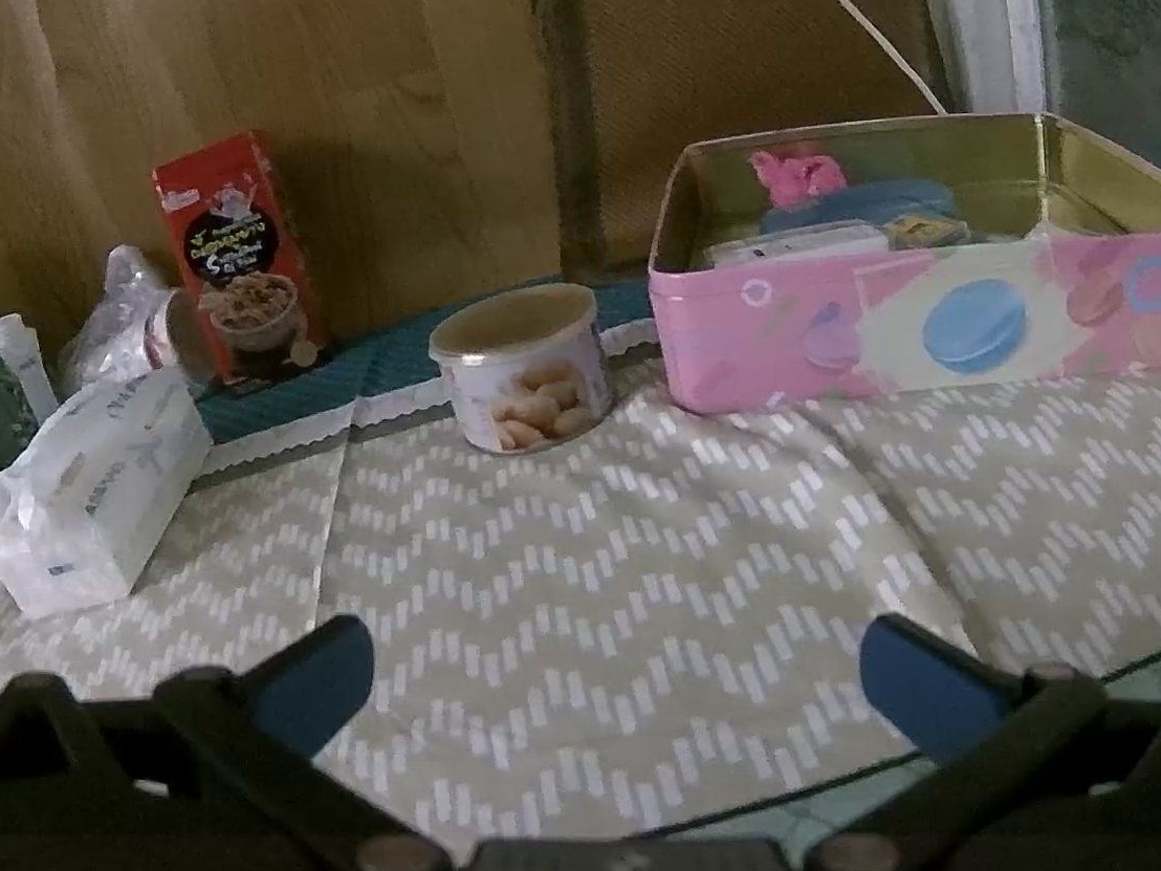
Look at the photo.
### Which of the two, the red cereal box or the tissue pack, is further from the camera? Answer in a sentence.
I think the red cereal box.

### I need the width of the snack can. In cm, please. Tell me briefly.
7.2 cm, roughly.

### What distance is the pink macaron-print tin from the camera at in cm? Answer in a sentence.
I'd estimate 31.1 cm.

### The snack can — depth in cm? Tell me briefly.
Somewhere near 33.7 cm.

